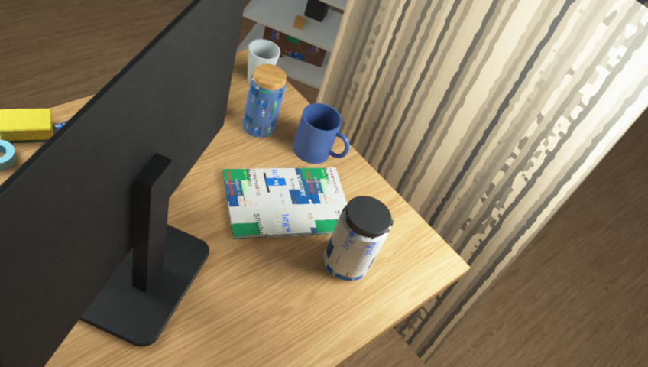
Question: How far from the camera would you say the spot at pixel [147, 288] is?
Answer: 98.5 centimetres.

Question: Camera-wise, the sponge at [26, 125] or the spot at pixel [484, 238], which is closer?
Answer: The sponge at [26, 125].

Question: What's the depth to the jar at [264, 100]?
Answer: 119.9 centimetres.

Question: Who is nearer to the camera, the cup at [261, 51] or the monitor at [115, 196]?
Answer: The monitor.

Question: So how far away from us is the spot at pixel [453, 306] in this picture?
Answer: 174.9 centimetres.

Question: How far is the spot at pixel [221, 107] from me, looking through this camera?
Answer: 105.0 centimetres.

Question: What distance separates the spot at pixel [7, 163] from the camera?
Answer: 107.6 centimetres.

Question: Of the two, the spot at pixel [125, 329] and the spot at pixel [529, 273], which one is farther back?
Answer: The spot at pixel [529, 273].

